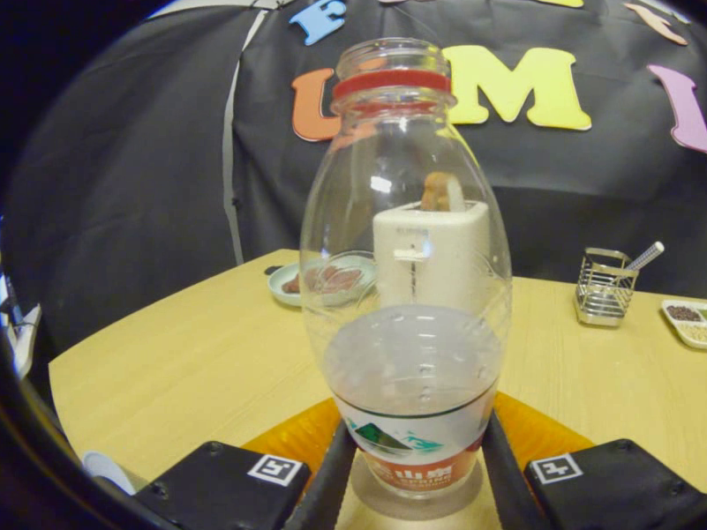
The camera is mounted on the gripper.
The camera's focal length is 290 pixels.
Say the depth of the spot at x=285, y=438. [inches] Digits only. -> 3.7
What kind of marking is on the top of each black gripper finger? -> A black-and-white square marker
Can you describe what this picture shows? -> A gripper is around a clear bottle with a red ring at its neck, over a light wooden table with a white toaster, a plate of food and a small wire basket, in front of a black backdrop with colourful letters.
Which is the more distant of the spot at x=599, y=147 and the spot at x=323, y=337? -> spot at x=599, y=147
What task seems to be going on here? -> The gripper seems to be grasping a clear bottle to pick it up or put it down.
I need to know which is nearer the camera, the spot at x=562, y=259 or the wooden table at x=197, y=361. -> wooden table at x=197, y=361
